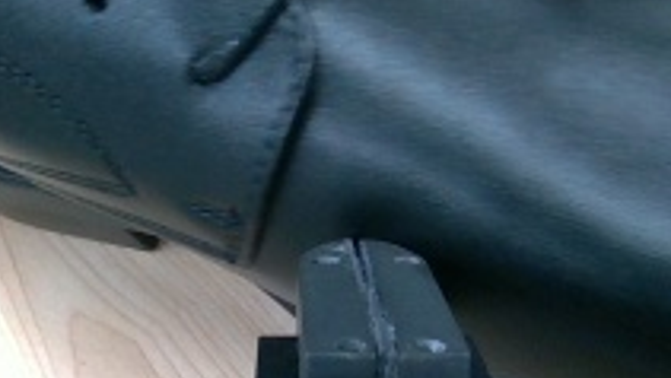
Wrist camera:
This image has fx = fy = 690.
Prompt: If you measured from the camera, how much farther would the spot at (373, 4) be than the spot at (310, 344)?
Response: 0.040 meters

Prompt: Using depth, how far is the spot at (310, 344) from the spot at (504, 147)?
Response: 0.043 meters

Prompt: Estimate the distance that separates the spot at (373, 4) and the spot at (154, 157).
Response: 0.051 meters

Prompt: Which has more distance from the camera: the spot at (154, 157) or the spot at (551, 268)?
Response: the spot at (154, 157)

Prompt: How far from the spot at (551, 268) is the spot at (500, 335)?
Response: 0.016 meters

